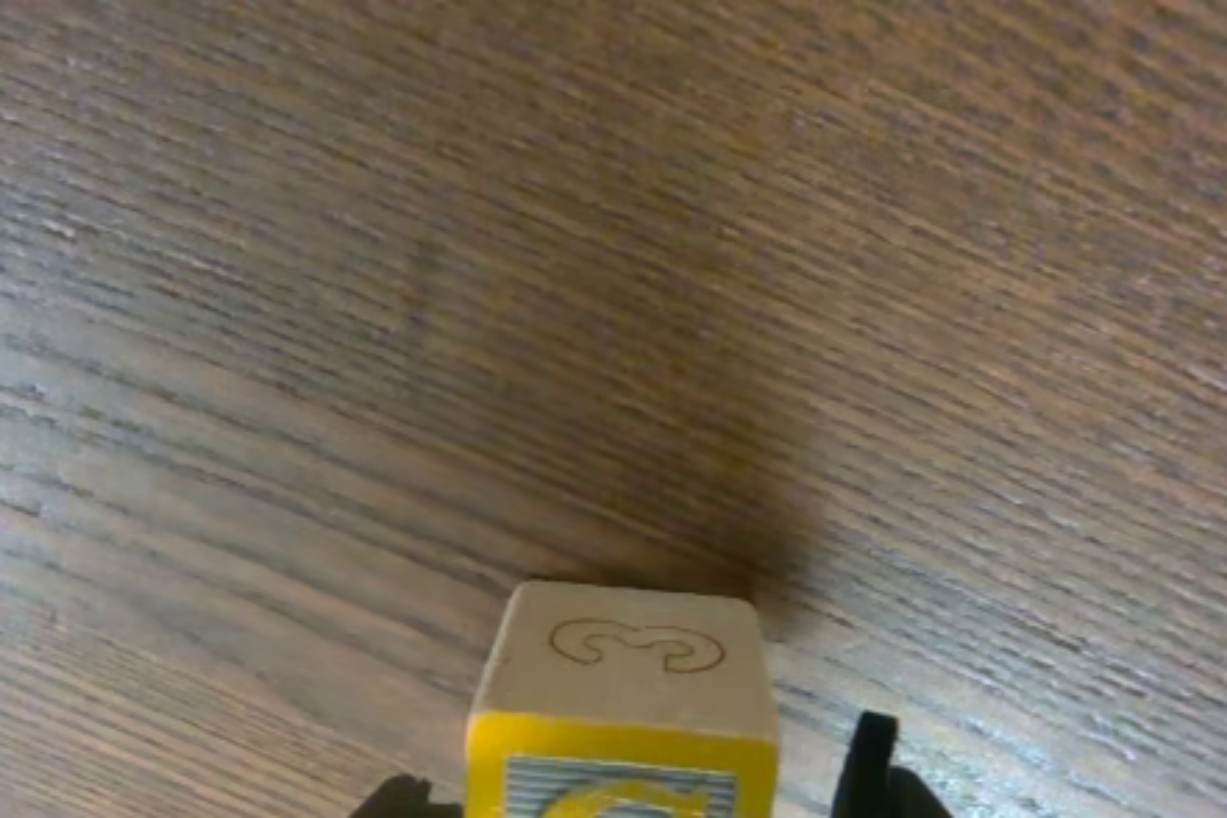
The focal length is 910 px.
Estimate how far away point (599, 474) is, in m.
0.107
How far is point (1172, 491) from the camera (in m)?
0.103
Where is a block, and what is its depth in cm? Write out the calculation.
Position in the image: (621, 738)
Endpoints: (468, 763), (773, 791)
Size in the image = √((773 − 468)² + (791 − 763)²) = 306 px
Actual size ≈ 2.8 cm
Depth = focal length × actual size ÷ size in the image = 910 × 2.8 ÷ 306 = 8.3 cm
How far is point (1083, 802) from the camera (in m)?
0.117
